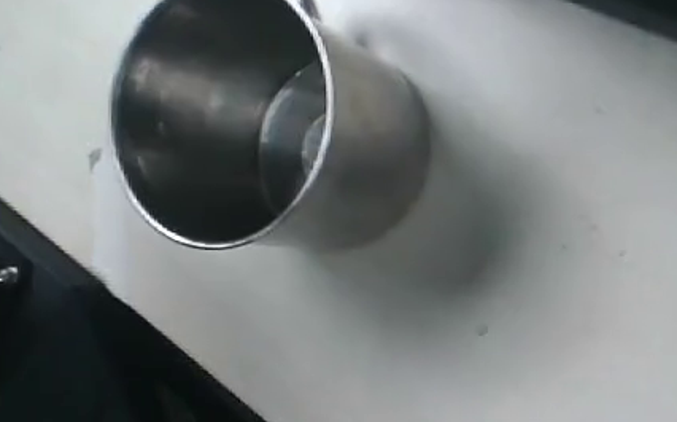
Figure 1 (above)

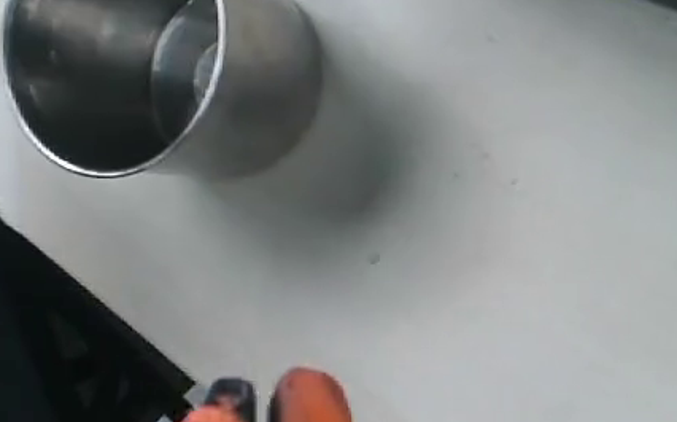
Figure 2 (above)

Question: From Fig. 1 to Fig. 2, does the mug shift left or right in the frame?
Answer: left

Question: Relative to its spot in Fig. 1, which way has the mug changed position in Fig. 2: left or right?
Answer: left

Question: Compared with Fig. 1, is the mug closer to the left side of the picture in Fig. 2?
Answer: yes

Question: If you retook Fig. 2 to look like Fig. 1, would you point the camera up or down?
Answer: up

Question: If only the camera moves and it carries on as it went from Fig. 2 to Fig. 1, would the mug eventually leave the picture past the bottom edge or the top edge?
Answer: the bottom edge

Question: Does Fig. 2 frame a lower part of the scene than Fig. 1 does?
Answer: yes

